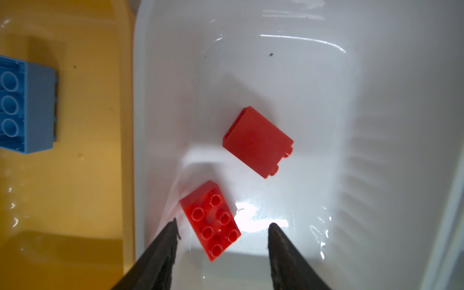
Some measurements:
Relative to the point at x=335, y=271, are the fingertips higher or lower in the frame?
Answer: higher
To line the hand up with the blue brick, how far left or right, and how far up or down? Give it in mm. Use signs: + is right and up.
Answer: (-138, 73)
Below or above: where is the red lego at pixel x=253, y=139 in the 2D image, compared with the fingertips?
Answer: above
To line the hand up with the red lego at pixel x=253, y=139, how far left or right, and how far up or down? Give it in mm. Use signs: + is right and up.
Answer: (23, 38)
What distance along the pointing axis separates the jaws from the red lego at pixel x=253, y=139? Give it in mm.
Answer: 38
